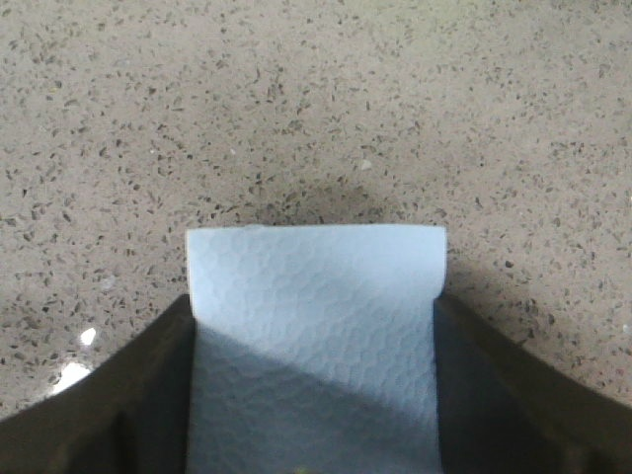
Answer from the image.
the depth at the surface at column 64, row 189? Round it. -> about 16 cm
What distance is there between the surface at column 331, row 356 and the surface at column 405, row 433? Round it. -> about 2 cm
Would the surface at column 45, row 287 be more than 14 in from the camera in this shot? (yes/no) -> no
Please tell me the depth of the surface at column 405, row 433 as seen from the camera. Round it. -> about 10 cm
